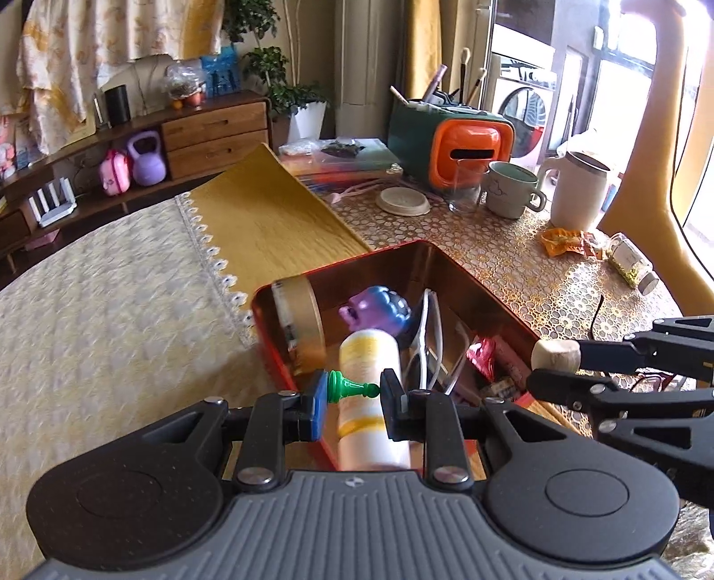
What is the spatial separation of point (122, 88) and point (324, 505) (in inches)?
74.67

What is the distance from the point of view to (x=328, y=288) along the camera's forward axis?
0.975 feet

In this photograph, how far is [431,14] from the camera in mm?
1075

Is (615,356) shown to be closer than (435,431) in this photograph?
No

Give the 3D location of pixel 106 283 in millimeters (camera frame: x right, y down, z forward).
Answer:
(-324, -18, 352)

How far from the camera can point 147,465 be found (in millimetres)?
54

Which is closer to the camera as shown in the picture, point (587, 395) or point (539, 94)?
point (587, 395)

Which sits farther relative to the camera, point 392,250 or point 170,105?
point 170,105

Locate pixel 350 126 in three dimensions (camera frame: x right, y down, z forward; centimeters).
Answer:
(-1.9, -90.1, 159.8)

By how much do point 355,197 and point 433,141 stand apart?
0.506 ft

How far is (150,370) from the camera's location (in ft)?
0.878

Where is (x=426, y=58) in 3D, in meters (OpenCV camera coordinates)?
(0.334, -1.087, 1.213)

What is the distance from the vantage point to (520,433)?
0.078 meters

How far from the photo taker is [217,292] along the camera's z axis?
347 mm

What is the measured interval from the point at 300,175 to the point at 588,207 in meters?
0.472

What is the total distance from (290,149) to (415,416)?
542mm

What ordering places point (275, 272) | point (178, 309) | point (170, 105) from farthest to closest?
point (170, 105) > point (275, 272) > point (178, 309)

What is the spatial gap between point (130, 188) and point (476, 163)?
5.106 feet

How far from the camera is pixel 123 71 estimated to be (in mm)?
1087

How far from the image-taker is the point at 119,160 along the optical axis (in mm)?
1181

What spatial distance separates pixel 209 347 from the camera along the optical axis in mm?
292

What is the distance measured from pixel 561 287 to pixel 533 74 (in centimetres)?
188.2

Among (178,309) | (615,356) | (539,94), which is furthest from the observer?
(539,94)
